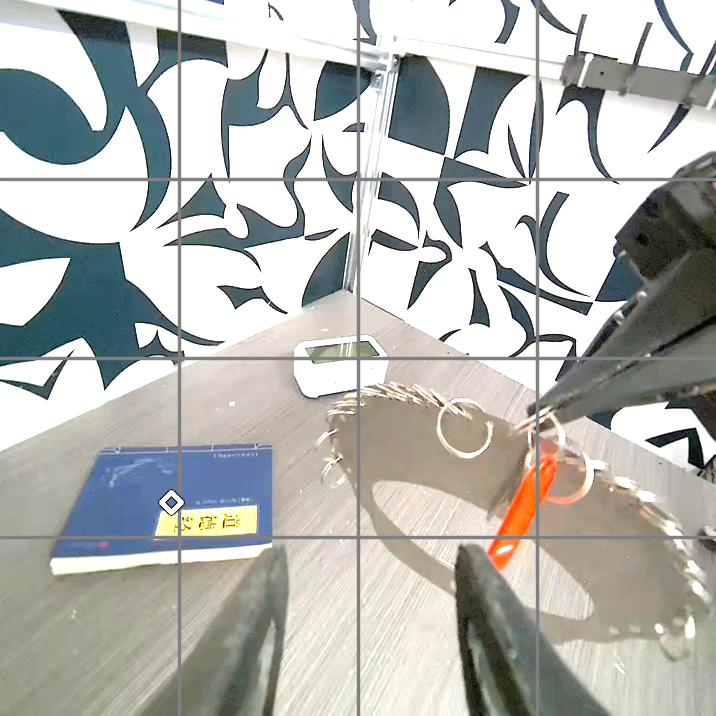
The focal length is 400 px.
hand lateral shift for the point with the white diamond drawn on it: Left: 0.195 m
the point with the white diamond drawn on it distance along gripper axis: 0.235 m
